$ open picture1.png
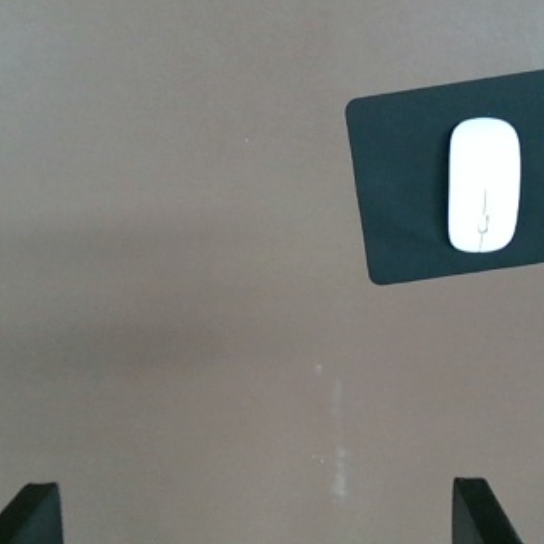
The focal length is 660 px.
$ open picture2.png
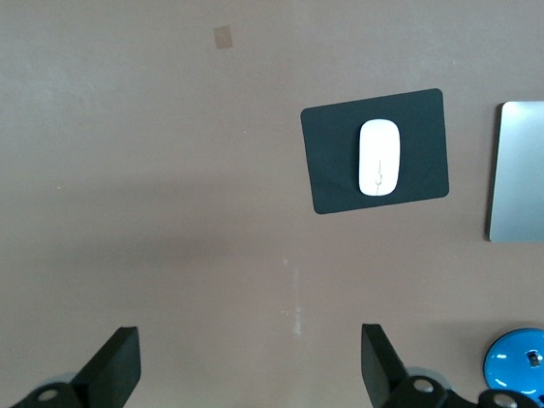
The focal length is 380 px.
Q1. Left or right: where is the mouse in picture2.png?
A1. Right

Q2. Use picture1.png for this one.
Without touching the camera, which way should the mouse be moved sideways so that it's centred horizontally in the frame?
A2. Left

